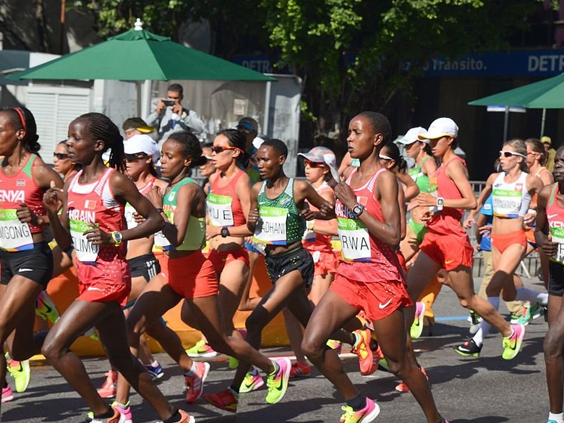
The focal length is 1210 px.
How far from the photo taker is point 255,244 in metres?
8.97

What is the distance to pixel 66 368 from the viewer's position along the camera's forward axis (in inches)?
253

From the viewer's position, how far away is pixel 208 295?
302 inches

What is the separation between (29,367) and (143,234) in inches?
109

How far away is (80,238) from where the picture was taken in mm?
6568

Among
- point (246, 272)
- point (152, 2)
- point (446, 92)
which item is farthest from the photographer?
point (446, 92)

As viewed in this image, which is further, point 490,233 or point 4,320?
point 490,233

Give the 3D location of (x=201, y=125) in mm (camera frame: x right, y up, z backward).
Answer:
(-1002, 1069, -15072)

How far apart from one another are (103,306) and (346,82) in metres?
24.2

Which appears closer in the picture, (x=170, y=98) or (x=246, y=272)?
(x=246, y=272)

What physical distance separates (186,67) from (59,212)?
21.1 feet

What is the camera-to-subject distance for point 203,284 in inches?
302

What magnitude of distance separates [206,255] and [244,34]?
26.6 meters

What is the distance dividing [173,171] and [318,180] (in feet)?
7.53

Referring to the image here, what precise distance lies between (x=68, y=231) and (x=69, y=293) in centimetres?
342

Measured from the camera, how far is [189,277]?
7654 millimetres

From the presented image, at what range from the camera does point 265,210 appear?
27.1 feet

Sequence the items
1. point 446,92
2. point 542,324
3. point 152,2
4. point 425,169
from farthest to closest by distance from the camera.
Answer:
point 446,92 → point 152,2 → point 542,324 → point 425,169

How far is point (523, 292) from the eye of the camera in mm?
11321

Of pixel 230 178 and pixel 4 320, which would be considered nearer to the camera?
pixel 4 320

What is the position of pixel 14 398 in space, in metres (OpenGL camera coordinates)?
(-1.85, -1.30, -8.38)

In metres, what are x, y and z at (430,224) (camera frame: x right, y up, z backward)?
(1.18, -0.10, -9.64)

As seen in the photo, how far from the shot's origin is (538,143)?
1188 centimetres
